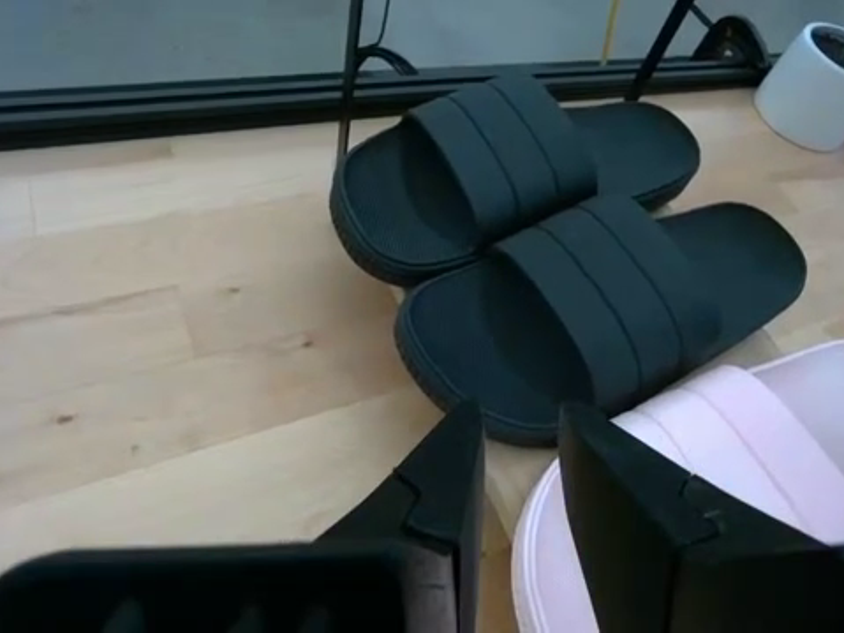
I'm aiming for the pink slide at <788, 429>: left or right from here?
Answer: Going by the photo, right.
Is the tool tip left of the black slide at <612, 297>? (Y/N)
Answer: Y
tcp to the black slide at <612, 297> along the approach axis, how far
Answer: 5.2 inches forward.
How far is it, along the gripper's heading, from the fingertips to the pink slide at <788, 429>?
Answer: About 3.6 inches.
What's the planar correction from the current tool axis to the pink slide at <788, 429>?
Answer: It's 4.3 inches right and 2.2 inches down.
